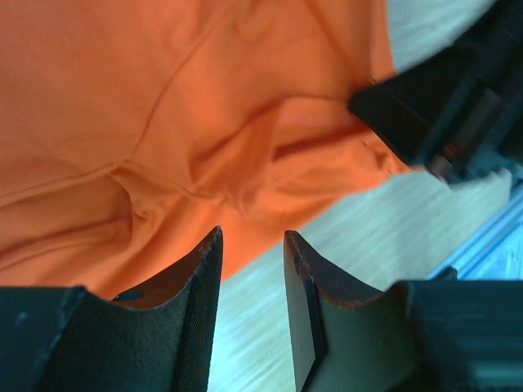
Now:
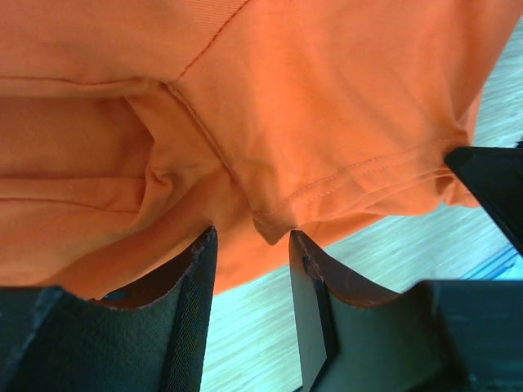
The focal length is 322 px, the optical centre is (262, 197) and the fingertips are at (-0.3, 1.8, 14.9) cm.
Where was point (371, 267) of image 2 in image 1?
[352, 251]
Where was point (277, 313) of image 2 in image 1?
[279, 300]
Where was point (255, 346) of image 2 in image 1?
[267, 332]
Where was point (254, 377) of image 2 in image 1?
[276, 360]
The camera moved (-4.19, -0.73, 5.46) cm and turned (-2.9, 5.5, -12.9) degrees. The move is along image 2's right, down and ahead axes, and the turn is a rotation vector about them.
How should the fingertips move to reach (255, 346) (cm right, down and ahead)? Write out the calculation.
Same point in image 1: (267, 332)
Lens distortion: small
Corrected for the turn = (267, 332) rotated by (2.9, -5.5, 12.9) degrees = (208, 309)
Disparity in x = 208 - 255 = -47 px
Pixels from centre = 208 - 262 = -54 px
Depth = (focal length * move right - pixels from centre * move ahead) / disparity = (322 * (-4.19) - (-54) * 5.46) / (-47) = (-1349.18 - (-294.84)) / (-47) = -1054.34 / (-47) = 22.4 cm
Right of the camera = (x - centre x) * depth / focal length = (255 - 262) * 22.4 / 322 = -0.5 cm
Down from the camera = (y - centre y) * depth / focal length = (346 - 197) * 22.4 / 322 = 10.4 cm
From the fingertips = (right, down, depth) - fingertips = (-0.5, 10.4, 22.4) - (-0.3, 1.8, 14.9) = (-0.2, 8.6, 7.5) cm
Between the fingers? no
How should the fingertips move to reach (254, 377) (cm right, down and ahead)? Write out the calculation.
Same point in image 1: (276, 360)
Lens distortion: small
Corrected for the turn = (276, 360) rotated by (2.9, -5.5, 12.9) degrees = (211, 337)
Disparity in x = 211 - 254 = -43 px
Pixels from centre = 211 - 262 = -51 px
Depth = (focal length * move right - pixels from centre * move ahead) / disparity = (322 * (-4.19) - (-51) * 5.46) / (-43) = (-1349.18 - (-278.46)) / (-43) = -1070.72 / (-43) = 24.9 cm
Right of the camera ≈ -0.6 cm
Down from the camera ≈ 14.1 cm
From the fingertips = (right, down, depth) - fingertips = (-0.6, 14.1, 24.9) - (-0.3, 1.8, 14.9) = (-0.3, 12.3, 10.0) cm
Between the fingers? no
